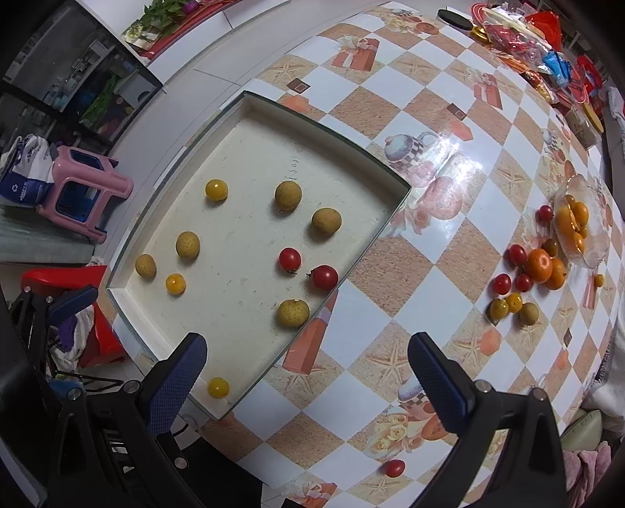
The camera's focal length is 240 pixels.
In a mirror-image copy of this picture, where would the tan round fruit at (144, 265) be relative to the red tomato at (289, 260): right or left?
Right.
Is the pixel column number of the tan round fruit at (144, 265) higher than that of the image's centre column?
No.
